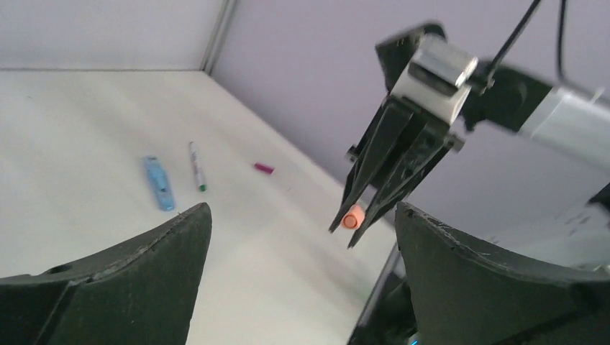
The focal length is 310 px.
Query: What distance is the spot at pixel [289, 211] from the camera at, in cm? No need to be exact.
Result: 60 cm.
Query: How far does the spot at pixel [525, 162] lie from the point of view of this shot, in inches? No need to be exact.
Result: I'd say 25 in.
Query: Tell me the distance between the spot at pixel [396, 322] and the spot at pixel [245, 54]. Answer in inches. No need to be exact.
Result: I'd say 30 in.
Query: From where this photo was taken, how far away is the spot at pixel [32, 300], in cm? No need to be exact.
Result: Somewhere near 5 cm.
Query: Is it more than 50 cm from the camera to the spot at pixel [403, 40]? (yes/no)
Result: no
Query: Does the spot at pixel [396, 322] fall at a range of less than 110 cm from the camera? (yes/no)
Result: yes
